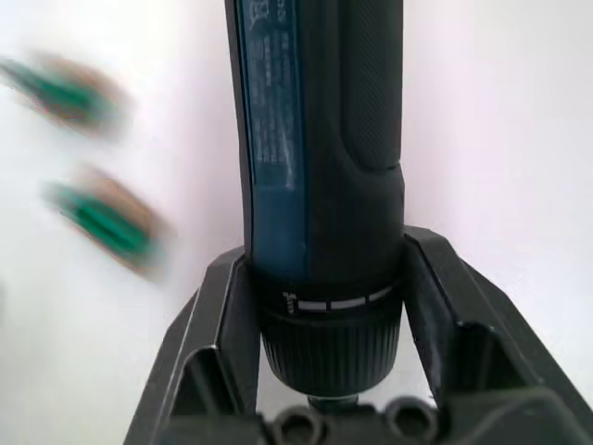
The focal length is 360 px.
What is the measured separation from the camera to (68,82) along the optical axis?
0.15m

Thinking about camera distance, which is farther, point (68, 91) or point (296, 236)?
point (68, 91)

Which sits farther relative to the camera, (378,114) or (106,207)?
(106,207)

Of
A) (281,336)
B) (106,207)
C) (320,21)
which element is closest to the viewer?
(320,21)

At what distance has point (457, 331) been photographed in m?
0.06

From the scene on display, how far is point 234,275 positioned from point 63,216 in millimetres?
123

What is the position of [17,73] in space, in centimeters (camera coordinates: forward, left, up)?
(16.0, 12.8, 6.7)

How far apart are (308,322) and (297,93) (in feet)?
0.15

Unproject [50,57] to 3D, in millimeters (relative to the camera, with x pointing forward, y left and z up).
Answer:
(159, 112, 75)

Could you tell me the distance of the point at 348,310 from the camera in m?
0.08

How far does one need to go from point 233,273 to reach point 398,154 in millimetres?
43

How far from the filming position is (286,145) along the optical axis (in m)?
0.07

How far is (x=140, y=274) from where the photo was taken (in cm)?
14.9

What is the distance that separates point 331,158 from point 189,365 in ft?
0.14

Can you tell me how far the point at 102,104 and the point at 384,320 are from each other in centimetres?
14.5

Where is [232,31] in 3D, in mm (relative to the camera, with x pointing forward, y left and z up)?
(69, 13, 37)

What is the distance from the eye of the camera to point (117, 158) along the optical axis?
15.0 centimetres

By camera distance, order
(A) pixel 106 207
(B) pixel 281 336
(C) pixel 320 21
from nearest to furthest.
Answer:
(C) pixel 320 21 → (B) pixel 281 336 → (A) pixel 106 207

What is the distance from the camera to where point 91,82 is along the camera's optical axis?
15.4 cm

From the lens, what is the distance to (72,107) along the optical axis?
0.507 feet

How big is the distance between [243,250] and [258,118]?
0.109ft

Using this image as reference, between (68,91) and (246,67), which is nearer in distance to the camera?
(246,67)

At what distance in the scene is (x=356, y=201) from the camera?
0.07 meters
